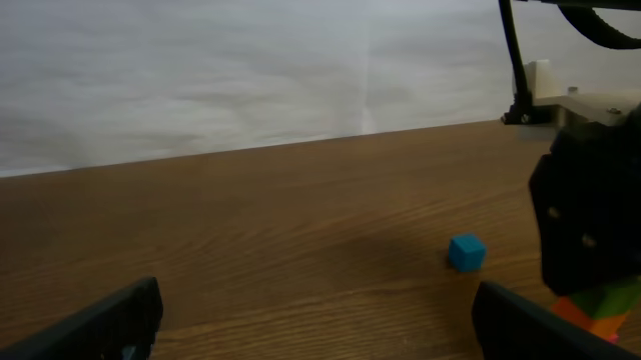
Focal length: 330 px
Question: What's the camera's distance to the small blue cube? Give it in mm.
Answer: Roughly 330mm.

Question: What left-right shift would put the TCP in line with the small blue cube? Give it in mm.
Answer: Right 143mm.

